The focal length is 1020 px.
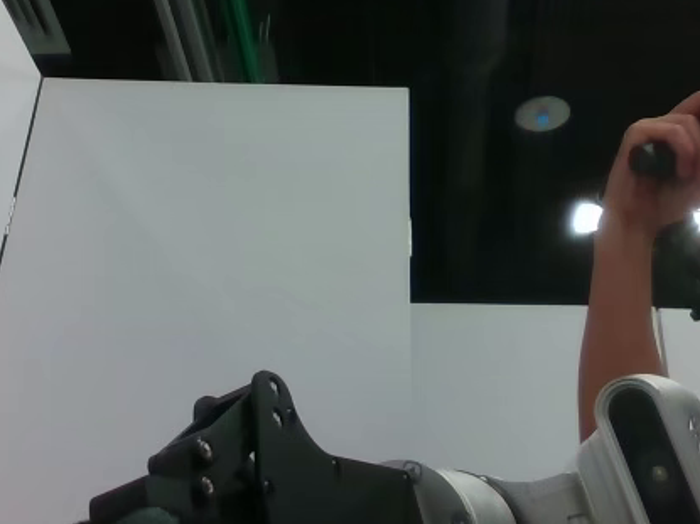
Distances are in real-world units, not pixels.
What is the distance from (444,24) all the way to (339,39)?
0.322 metres

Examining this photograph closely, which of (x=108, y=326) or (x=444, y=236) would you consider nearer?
(x=108, y=326)

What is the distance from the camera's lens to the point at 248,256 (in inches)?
38.11

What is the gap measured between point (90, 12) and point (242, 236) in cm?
200.2

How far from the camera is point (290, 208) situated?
0.993 m

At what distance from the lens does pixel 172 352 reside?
3.034 feet

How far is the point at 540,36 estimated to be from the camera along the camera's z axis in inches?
130.90

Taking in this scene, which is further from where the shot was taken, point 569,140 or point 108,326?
point 569,140

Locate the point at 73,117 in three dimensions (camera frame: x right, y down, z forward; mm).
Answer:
(-278, -146, 1015)

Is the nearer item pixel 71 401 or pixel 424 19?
pixel 71 401

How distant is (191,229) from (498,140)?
294.2 centimetres

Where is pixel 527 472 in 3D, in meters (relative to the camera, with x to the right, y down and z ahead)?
(0.244, 0.293, 1.469)

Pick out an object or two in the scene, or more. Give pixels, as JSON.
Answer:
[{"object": "controller", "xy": [658, 165]}]

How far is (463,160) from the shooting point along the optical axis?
3.777m

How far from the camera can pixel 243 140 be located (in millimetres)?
1021

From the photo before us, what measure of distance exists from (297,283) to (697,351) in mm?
847

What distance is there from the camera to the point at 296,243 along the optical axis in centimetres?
97.7

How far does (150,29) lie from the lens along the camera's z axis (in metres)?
2.831
